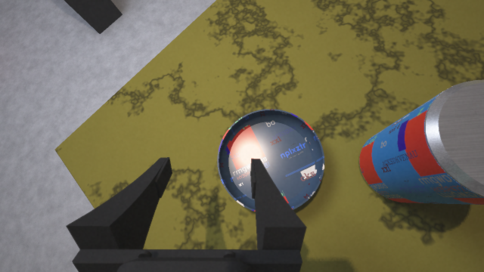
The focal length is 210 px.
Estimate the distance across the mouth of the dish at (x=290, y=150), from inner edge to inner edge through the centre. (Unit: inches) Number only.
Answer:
4.3
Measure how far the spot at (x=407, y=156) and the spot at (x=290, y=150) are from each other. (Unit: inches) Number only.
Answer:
4.3
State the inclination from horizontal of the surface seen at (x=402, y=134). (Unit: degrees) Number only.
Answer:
90
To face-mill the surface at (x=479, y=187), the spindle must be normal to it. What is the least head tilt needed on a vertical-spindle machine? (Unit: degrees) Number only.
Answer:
44
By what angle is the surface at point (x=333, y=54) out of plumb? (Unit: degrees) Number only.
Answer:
90
